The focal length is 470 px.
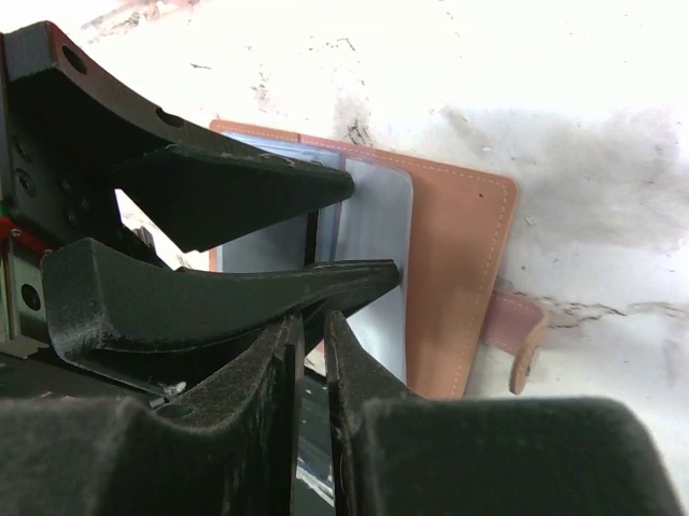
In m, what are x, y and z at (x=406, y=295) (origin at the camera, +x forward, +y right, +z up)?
(0.198, 0.026, -0.016)

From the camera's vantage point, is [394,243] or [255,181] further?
[394,243]

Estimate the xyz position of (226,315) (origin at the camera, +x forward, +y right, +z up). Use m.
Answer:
(0.117, -0.030, -0.015)

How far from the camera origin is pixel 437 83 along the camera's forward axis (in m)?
0.17

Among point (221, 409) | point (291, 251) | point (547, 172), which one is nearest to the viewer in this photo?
point (221, 409)

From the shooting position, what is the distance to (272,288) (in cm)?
13.4

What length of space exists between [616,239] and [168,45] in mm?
239

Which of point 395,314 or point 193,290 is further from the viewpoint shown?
point 395,314

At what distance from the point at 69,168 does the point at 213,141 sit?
47 millimetres

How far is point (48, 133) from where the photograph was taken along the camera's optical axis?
12.0cm

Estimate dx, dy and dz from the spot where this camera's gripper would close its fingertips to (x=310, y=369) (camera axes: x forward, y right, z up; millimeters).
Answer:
(104, -8, -41)

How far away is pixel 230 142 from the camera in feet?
0.53

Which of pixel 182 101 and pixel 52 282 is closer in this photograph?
pixel 52 282

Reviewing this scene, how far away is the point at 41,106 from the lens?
11.5cm

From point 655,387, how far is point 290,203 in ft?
0.46

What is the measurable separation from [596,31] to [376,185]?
0.294 feet

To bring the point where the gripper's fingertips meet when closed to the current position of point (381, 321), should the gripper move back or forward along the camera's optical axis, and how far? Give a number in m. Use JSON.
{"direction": "forward", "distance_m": 0.056}

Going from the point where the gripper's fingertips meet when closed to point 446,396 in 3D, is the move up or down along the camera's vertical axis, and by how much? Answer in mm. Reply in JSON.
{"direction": "down", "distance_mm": 38}

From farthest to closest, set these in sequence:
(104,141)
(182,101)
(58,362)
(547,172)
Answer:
1. (182,101)
2. (547,172)
3. (104,141)
4. (58,362)

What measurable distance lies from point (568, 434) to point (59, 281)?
0.09 meters

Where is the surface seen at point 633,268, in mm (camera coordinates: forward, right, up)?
(145, 89, -3)

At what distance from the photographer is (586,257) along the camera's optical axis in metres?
0.15

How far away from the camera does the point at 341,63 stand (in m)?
0.19

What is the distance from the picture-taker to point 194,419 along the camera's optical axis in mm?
67

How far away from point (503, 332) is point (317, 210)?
0.09 metres

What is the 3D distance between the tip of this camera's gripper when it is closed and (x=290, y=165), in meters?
0.06

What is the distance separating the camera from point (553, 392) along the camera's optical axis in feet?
0.56
